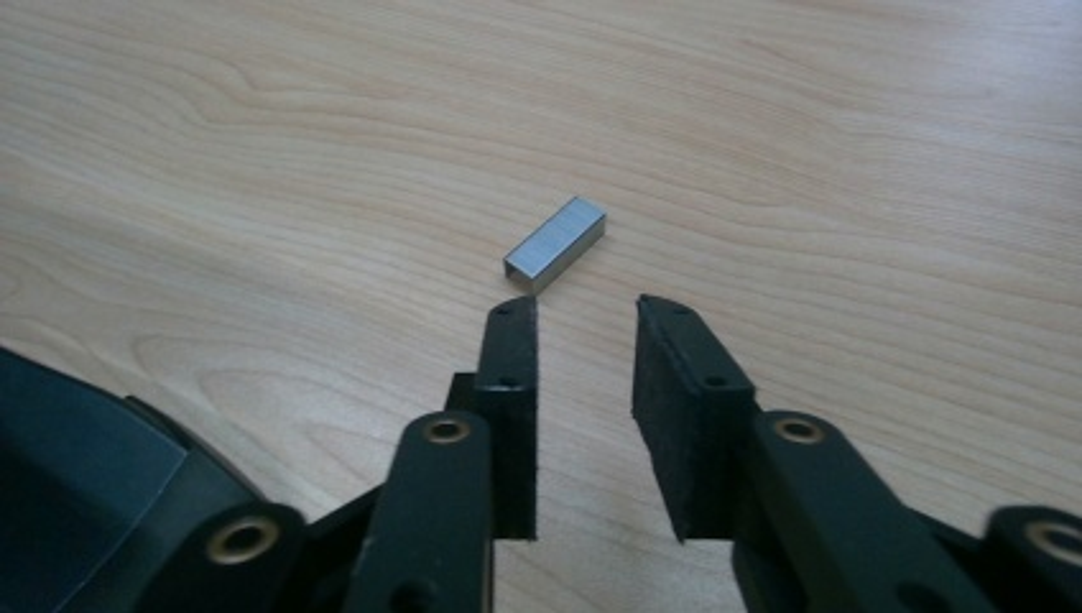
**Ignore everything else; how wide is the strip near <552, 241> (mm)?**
15 mm

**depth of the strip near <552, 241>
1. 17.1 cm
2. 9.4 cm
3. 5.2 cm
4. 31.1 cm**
1

